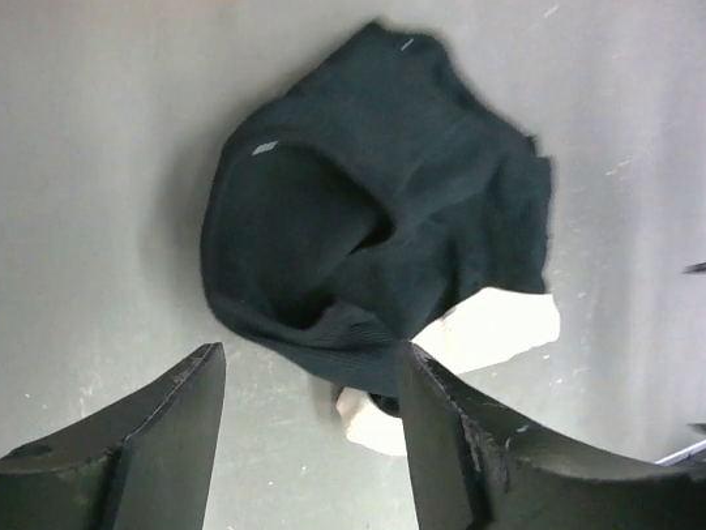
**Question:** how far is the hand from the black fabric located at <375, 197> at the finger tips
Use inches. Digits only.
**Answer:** 5.1

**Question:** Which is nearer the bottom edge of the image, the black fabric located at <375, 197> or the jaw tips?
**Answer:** the jaw tips

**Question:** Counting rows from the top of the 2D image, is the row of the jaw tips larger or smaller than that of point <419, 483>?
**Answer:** smaller

